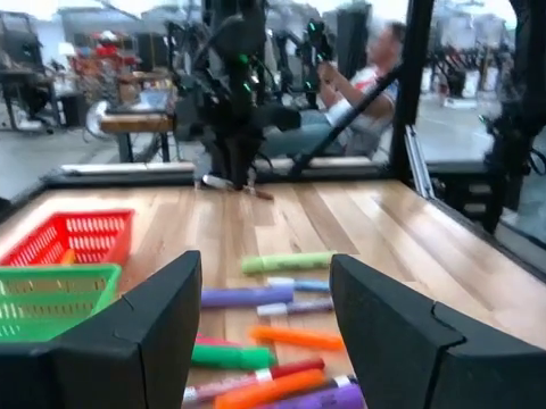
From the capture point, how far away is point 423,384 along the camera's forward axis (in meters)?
0.066

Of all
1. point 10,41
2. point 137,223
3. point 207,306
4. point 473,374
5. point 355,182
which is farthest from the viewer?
point 10,41

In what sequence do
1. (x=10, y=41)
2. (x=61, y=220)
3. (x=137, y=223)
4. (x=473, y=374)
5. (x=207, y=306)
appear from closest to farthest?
(x=473, y=374)
(x=207, y=306)
(x=61, y=220)
(x=137, y=223)
(x=10, y=41)

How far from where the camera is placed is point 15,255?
37.5cm

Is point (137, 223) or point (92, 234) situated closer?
point (92, 234)

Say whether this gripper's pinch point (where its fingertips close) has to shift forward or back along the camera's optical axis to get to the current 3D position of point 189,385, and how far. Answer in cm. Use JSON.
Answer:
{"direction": "forward", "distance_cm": 17.9}

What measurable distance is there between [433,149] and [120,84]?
3.659 m

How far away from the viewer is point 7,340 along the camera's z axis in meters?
0.325

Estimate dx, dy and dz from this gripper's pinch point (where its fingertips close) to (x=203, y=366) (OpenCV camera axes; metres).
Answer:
(-0.060, 0.118, 0.197)

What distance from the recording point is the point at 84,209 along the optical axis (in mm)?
633

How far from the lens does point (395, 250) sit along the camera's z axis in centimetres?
51.3

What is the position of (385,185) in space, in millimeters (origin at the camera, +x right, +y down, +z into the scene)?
(225, -38, 773)

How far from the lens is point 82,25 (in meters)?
4.157

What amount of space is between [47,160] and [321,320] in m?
4.273

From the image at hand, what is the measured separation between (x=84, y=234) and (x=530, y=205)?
9.263 ft

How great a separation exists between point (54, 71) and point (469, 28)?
4.817 metres

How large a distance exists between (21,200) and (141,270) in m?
0.359

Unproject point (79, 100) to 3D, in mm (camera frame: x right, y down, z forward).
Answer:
(-2483, -1334, 4509)

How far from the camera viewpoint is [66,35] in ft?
13.673

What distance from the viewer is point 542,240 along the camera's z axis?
250.1 cm

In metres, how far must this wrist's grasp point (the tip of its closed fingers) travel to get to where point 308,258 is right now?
0.356

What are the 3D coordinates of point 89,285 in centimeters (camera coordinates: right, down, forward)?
(-17.7, 7.8, 33.8)

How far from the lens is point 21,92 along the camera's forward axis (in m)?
4.378

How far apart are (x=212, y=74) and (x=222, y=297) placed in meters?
0.285

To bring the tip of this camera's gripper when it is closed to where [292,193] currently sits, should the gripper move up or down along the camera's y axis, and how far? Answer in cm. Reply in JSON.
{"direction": "up", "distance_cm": 4.1}

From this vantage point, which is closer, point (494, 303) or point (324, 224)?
point (494, 303)

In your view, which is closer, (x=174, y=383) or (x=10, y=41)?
(x=174, y=383)
